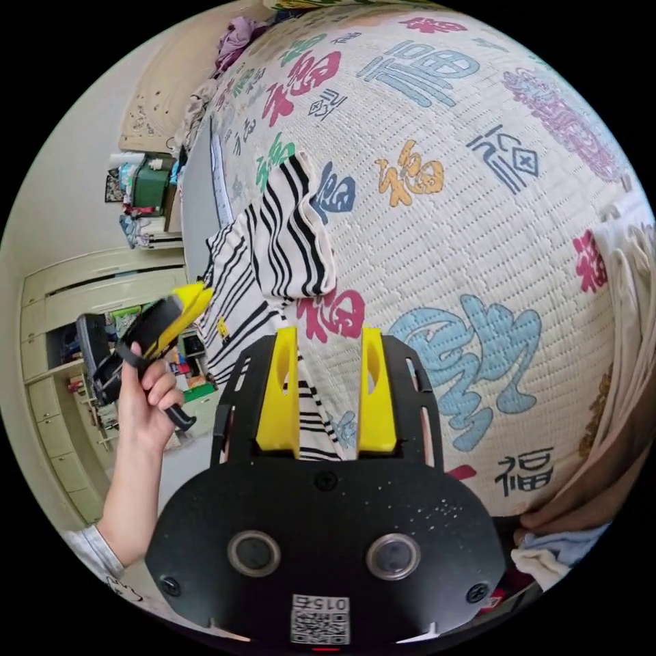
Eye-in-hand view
[request] From the camera, how far is the surface at (331, 282)?
[reply] 8.4 inches
[request] Can you tell how far the surface at (421, 213) is from the camera?
[reply] 5.4 inches
[request] I'd like the distance from the camera to the surface at (389, 272).
[reply] 6.8 inches
[request] Okay, the surface at (335, 417) versus the surface at (430, 272): which one's closer to the camera?
[reply] the surface at (430, 272)
[request] What depth would a depth sensor at the camera report for the surface at (397, 253)?
[reply] 6.3 inches
[request] depth of the surface at (351, 219)
[reply] 7.2 inches
[request] Distance between the surface at (421, 213) and the surface at (430, 272) please
[reply] 2.1 inches
